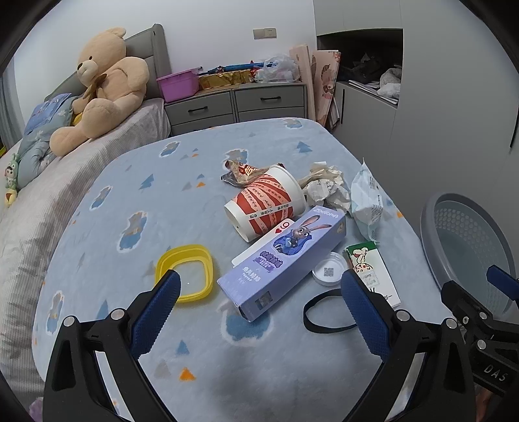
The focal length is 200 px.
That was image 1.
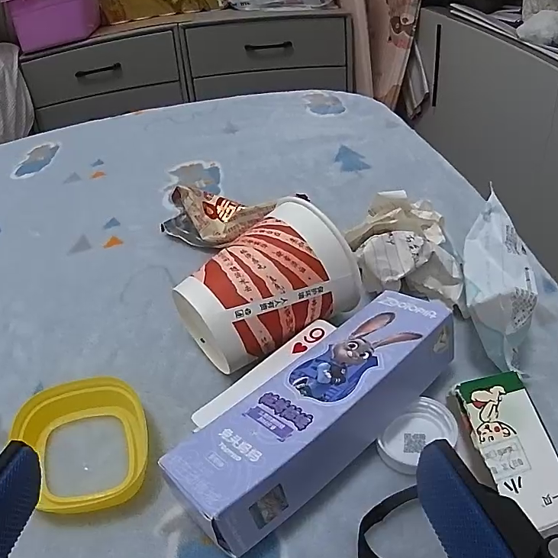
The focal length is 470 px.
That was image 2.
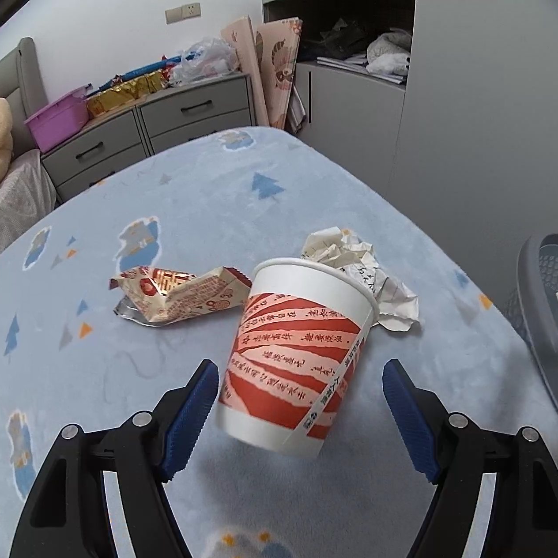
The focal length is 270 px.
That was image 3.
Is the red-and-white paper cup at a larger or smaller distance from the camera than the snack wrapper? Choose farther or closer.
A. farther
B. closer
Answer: B.
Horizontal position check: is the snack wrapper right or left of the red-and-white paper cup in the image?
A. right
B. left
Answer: B.
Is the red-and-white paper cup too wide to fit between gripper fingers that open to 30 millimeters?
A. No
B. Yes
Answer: B.
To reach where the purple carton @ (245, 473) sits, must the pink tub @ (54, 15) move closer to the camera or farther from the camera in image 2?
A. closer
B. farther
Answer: A.
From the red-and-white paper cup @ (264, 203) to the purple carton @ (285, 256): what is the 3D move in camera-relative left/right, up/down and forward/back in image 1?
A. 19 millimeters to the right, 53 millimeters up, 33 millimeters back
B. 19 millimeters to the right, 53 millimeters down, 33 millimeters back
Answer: B.
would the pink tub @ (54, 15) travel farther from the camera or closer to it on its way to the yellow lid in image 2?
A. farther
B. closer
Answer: B.
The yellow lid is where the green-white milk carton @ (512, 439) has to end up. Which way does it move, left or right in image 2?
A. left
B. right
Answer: A.
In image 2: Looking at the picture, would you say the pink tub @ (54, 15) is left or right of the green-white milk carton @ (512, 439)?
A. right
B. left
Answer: B.
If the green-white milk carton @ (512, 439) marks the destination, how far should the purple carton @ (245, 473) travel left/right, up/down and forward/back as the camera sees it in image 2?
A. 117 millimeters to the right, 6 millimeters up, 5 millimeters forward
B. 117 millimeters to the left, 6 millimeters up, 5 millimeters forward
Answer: A.
